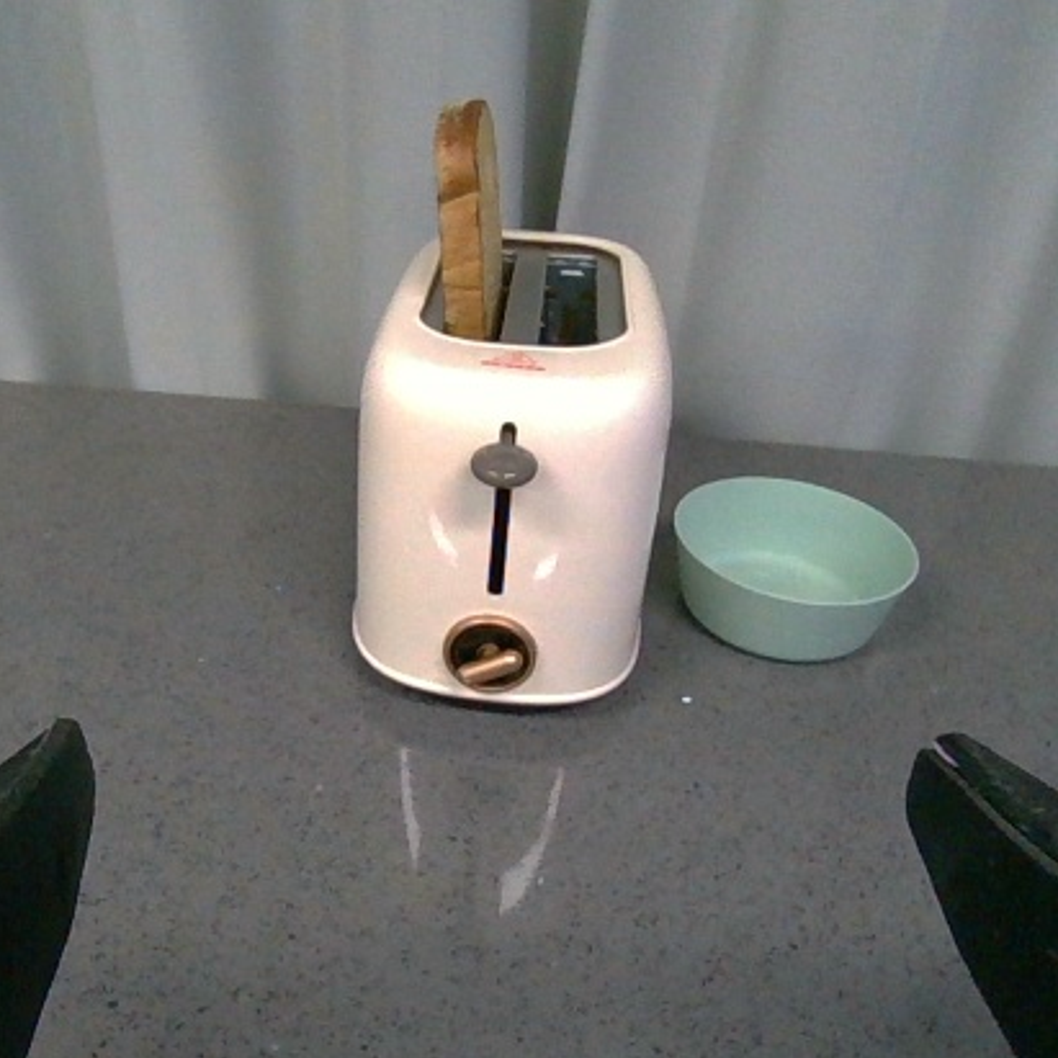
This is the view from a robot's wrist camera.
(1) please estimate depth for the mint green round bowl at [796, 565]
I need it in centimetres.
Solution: It's about 56.4 centimetres away.
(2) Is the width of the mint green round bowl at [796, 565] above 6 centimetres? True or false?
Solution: true
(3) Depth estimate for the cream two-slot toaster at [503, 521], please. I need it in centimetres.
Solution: Depth: 39.4 centimetres.
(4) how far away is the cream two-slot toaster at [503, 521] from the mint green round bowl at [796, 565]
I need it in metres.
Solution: 0.248 metres or so.
